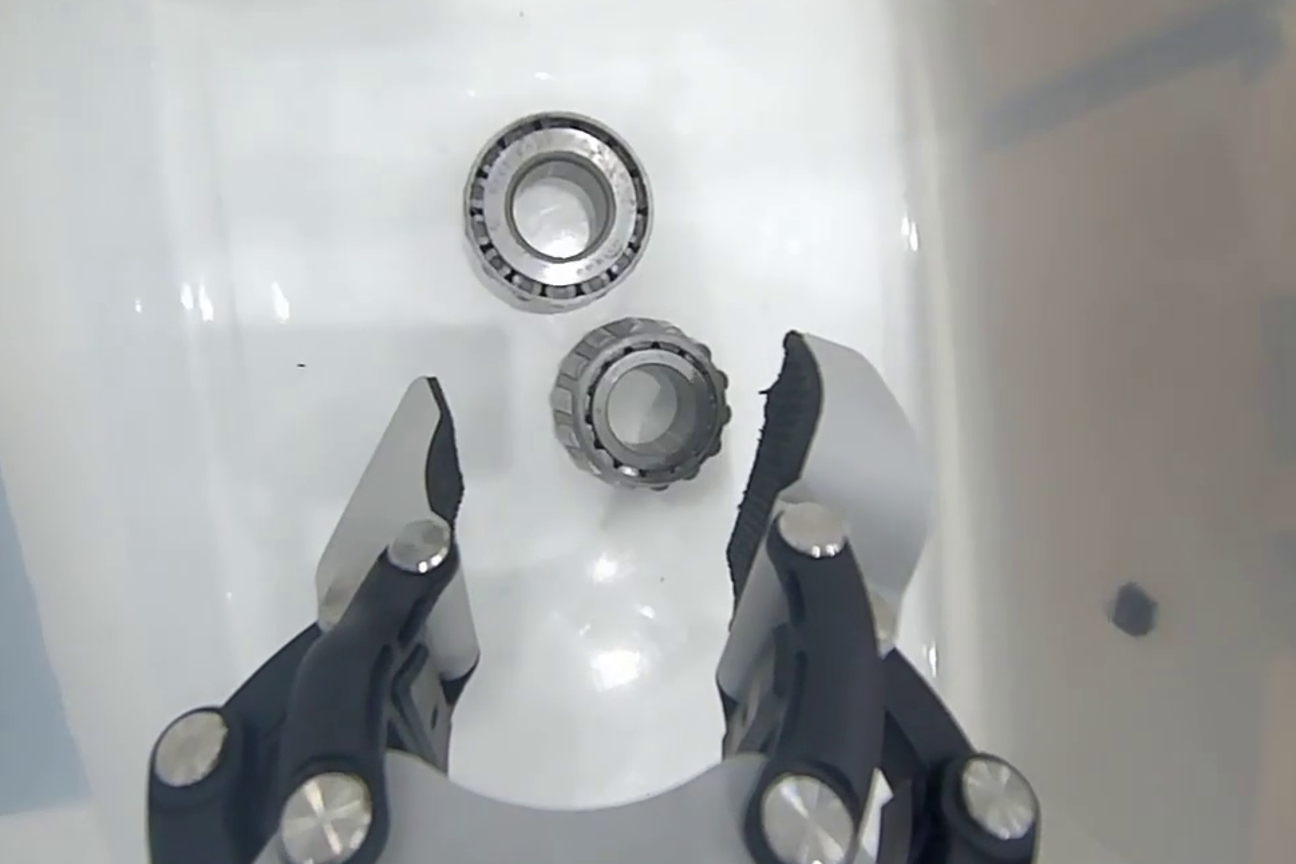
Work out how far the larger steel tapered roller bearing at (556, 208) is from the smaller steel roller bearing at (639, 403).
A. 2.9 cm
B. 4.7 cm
B
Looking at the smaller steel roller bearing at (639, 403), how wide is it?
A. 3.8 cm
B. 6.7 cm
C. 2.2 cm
A
